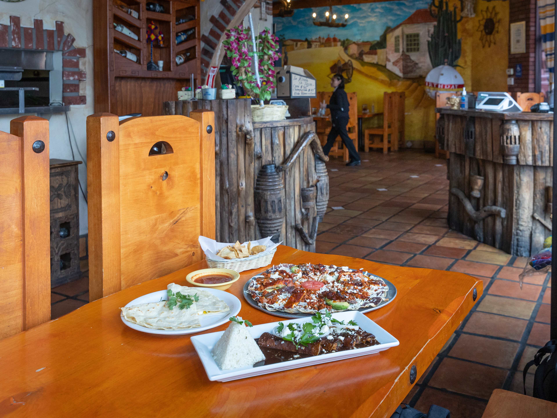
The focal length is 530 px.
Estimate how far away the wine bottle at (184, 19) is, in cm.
512.5
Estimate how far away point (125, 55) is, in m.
4.469
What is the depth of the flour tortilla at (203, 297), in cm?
118.6
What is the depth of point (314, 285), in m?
1.266
